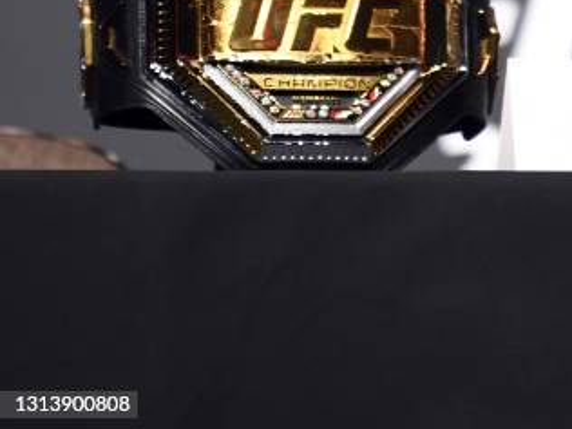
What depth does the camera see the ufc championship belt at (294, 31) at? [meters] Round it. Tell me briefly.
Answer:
2.1m, roughly.
